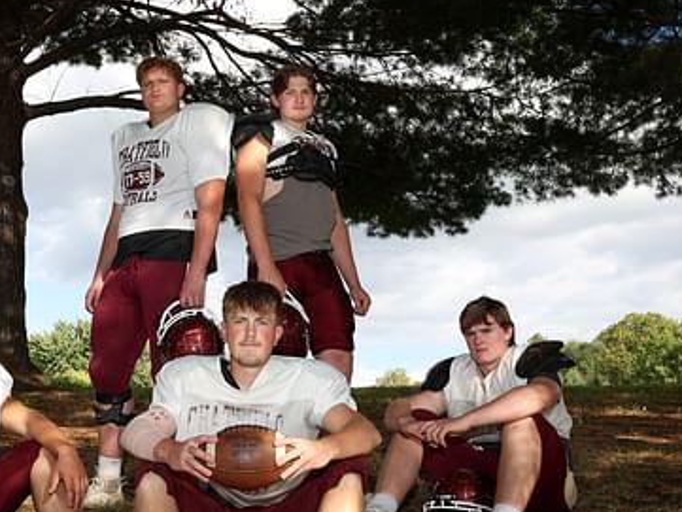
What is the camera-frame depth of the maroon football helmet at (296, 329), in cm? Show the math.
Edges: (292, 296), (286, 356)
True size across the line of sight: about 29.9 cm
Size in the image = sqrt((292 - 286)^2 + (356 - 296)^2) = 60 px
Focal length: about 1070 px
Distance = focal length * true size / size in the image = 1070 * 29.9 / 60 = 533.2 cm
